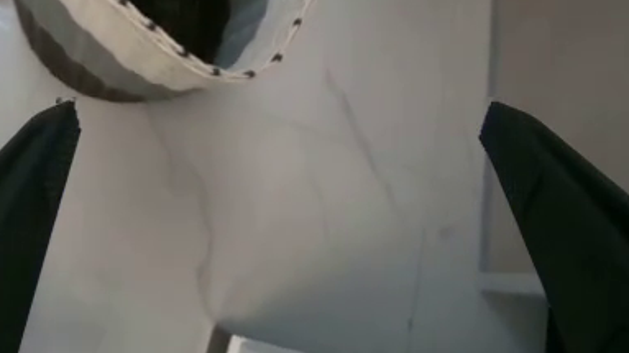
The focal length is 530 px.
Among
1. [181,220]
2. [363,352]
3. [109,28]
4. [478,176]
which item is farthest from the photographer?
[478,176]

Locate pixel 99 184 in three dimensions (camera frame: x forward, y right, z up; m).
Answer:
(0.844, -0.355, -0.015)

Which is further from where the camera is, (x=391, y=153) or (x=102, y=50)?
(x=391, y=153)

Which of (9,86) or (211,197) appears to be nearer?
(9,86)

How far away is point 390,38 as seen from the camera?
1.20m

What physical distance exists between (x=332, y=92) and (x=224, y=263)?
414mm

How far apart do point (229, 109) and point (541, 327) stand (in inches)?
35.04

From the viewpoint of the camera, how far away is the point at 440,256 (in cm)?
119.9

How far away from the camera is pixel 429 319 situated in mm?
1161

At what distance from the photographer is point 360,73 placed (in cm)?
114.8

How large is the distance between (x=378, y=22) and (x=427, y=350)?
27.62 inches

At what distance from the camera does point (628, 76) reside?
1.09 meters

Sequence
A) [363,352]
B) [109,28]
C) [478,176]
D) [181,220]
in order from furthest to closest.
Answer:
[478,176] > [363,352] > [181,220] > [109,28]

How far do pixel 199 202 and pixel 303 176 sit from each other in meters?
0.22

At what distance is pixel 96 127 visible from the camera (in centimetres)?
85.0

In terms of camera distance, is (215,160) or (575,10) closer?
(215,160)

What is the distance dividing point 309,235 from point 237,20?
44.7cm

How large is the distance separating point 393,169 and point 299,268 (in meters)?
0.31

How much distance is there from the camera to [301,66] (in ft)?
3.52

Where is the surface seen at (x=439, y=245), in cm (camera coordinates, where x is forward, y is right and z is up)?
(120.1, 26.2, -14.5)

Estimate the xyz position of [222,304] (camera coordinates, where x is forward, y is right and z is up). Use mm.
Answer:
(931, -161, -222)

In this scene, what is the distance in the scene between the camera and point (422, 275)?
1.17 meters

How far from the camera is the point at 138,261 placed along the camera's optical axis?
0.86 meters
